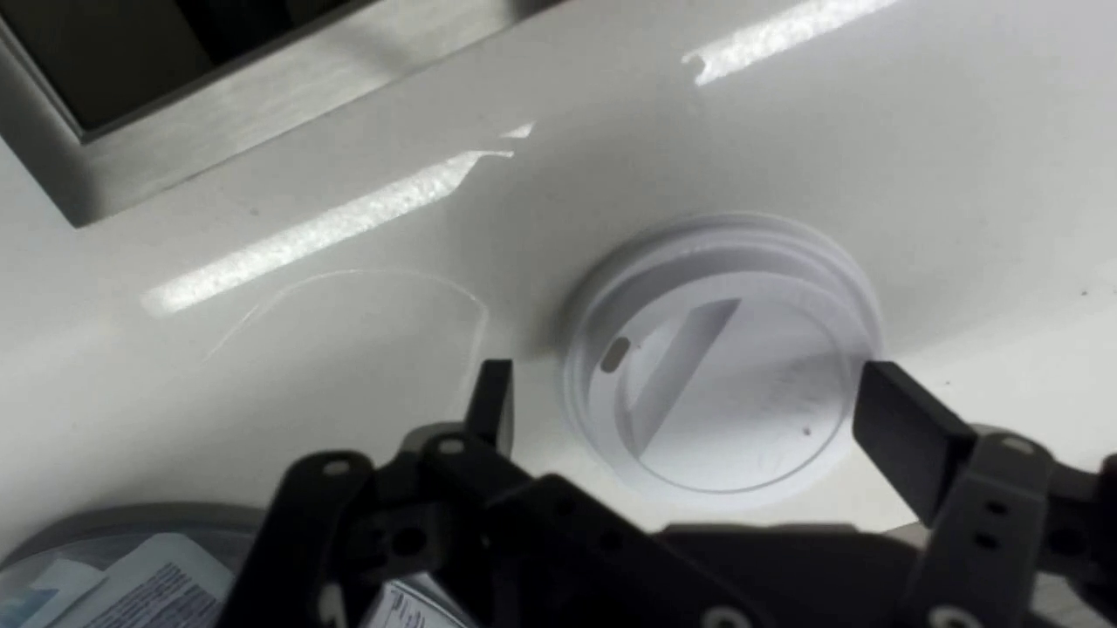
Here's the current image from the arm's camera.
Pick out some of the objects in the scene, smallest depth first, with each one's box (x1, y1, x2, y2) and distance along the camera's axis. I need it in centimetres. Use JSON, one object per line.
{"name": "white plastic cup lid", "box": [562, 215, 881, 509], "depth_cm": 17.0}
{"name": "clear plastic container", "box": [0, 504, 469, 628], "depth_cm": 20.1}

